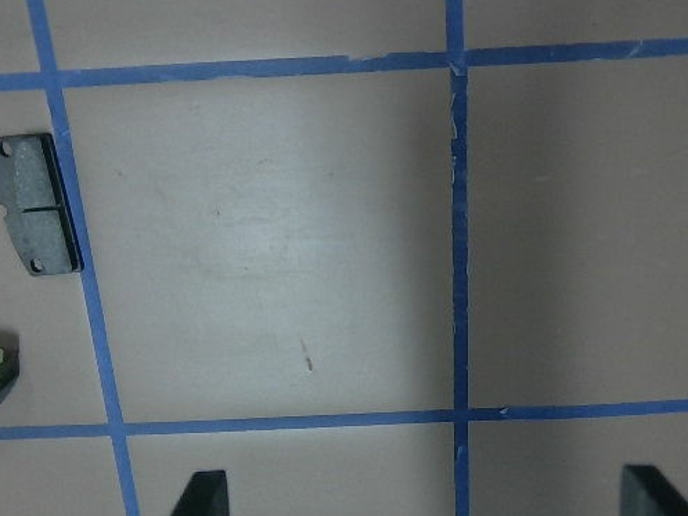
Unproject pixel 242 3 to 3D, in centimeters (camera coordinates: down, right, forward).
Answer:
(-14.6, -5.8, 36.8)

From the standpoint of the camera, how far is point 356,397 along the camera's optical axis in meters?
0.45

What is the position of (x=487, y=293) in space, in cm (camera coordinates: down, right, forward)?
(2.4, 9.4, 41.7)

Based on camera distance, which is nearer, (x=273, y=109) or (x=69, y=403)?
(x=273, y=109)

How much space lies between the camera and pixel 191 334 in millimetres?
435

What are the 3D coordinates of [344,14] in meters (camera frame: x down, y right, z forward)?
(-0.140, 0.000, 0.368)

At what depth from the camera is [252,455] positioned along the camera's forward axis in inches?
18.20

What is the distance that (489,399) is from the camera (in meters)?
0.44

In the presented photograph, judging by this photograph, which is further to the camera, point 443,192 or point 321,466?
point 321,466

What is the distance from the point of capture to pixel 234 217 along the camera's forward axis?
40.8cm

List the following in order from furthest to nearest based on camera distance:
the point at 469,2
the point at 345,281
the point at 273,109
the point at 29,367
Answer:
the point at 29,367 > the point at 345,281 > the point at 273,109 > the point at 469,2

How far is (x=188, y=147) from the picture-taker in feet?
1.30

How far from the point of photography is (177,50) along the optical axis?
378mm

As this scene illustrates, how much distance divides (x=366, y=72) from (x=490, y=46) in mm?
74

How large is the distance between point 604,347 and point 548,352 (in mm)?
37

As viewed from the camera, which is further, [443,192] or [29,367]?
[29,367]

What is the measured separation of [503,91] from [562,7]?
0.06 m

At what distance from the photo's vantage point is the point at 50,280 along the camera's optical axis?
0.43m

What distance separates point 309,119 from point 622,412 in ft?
0.96

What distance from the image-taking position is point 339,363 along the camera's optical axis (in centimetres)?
43.7

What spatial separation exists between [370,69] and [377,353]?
0.606 ft

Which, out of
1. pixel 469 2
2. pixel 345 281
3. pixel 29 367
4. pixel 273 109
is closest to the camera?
pixel 469 2

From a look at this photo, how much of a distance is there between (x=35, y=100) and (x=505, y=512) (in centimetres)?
42.1
